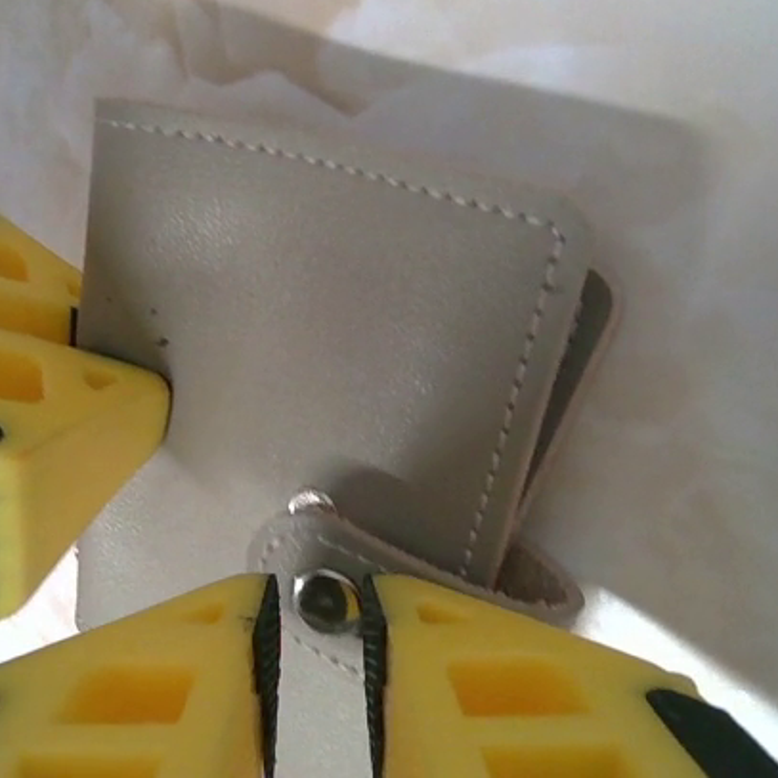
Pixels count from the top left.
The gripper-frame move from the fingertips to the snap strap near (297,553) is 3 mm left, 4 mm up and 6 mm forward.
